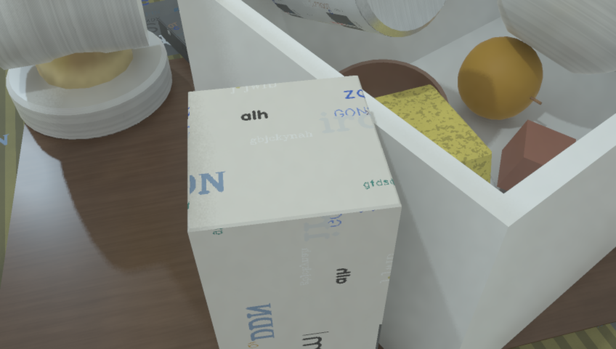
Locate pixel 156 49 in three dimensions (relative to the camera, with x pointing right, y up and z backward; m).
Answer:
(-0.140, 0.116, -0.523)

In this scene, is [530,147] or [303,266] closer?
[303,266]

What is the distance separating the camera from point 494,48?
457 mm

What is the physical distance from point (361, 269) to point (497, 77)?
29.6 centimetres

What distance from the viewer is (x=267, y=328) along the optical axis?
231mm

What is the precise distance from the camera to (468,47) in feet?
1.887

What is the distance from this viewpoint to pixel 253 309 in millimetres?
219

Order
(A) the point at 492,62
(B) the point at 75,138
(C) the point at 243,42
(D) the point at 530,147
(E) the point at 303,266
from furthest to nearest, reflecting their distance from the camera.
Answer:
(B) the point at 75,138, (A) the point at 492,62, (D) the point at 530,147, (C) the point at 243,42, (E) the point at 303,266

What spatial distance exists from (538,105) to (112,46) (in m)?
0.375

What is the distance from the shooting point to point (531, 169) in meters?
0.406

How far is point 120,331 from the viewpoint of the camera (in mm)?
366

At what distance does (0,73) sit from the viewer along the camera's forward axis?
0.562 meters

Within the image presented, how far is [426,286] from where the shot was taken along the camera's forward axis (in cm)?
27.6

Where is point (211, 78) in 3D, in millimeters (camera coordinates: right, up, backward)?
(-65, 65, -382)

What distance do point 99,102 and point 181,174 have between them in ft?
0.306

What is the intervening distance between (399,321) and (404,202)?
0.309ft

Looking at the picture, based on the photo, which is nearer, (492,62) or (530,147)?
(530,147)

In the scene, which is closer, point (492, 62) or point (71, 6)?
point (71, 6)

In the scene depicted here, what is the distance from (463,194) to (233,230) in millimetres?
93

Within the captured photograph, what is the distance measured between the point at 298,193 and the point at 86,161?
33.8 cm

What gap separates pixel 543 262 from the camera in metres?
0.284

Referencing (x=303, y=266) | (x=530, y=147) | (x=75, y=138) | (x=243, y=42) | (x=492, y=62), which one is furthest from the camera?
(x=75, y=138)

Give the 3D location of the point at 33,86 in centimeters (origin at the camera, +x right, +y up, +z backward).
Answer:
(-23.7, 7.6, -48.7)
